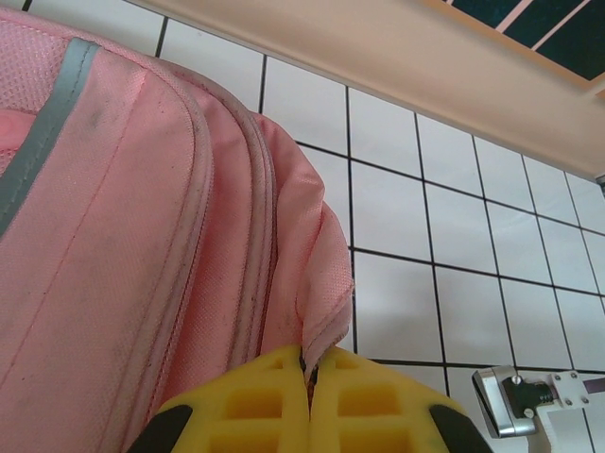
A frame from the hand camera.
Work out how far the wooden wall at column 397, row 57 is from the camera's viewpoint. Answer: 42.6 centimetres
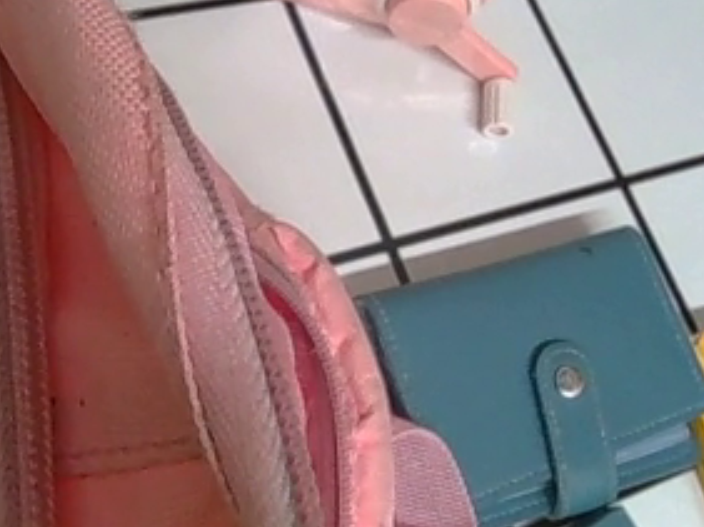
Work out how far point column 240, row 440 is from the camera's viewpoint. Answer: 7.7 centimetres
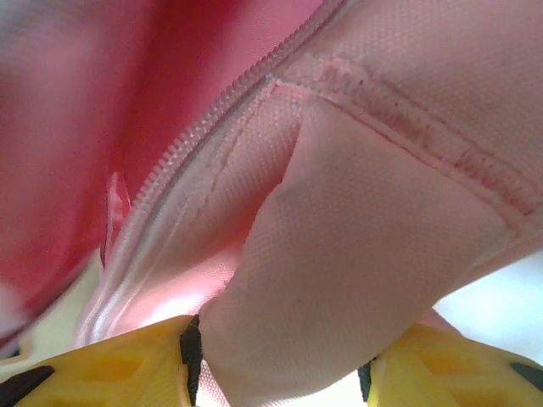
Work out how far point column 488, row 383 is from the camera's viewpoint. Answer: 5.6 centimetres
